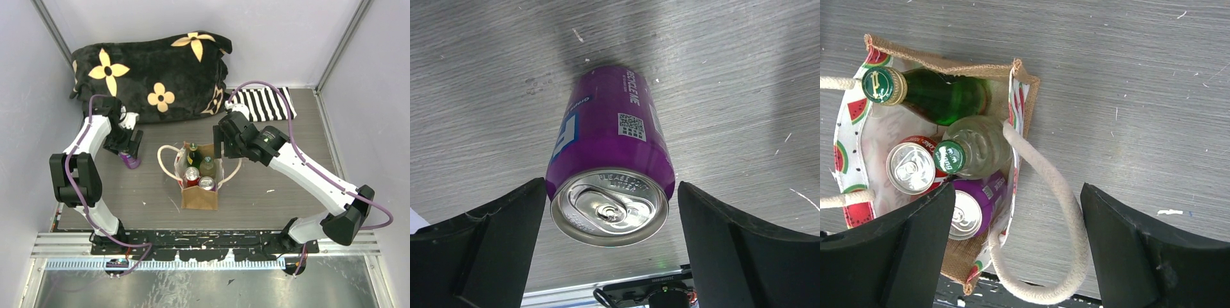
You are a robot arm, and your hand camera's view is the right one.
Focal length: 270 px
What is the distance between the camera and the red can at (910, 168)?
26.7 cm
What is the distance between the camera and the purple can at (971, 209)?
26.5 cm
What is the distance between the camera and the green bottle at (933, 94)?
23.2 cm
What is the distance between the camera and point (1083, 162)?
36.1 cm
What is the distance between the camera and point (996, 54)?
35.5 cm
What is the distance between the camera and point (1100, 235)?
11.6 cm
